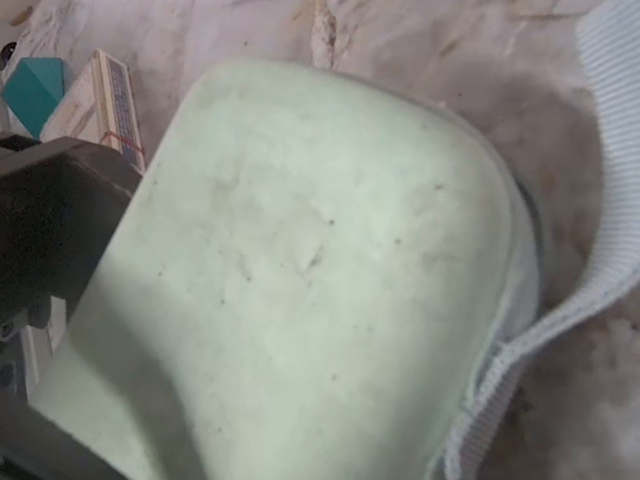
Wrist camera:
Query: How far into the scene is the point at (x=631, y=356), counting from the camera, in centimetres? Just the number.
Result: 11.1
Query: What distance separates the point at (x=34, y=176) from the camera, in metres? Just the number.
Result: 0.147
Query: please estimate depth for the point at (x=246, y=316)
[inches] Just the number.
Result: 4.2
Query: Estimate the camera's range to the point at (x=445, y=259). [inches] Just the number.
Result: 3.6
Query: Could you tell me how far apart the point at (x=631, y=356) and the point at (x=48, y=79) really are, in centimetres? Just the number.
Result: 34.9
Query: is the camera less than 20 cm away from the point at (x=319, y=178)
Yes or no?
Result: Yes
